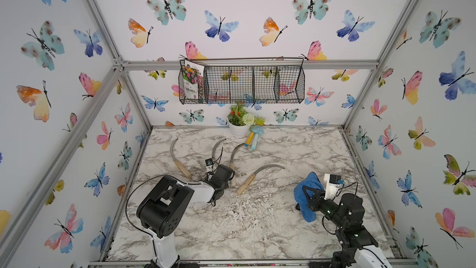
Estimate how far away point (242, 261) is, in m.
0.781
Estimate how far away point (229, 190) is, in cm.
97.0
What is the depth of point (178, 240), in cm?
83.9
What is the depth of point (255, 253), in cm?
80.3
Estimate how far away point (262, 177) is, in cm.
101.6
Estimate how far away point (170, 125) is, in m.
1.267
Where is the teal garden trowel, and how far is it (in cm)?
(258, 129), 119.1 cm
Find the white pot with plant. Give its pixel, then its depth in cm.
(240, 121), 107.5 cm
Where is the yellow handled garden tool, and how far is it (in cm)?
(249, 138), 115.2 cm
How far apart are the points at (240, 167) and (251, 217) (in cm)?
26.1
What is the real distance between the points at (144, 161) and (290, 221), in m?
0.772
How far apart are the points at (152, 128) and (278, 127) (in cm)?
75.5
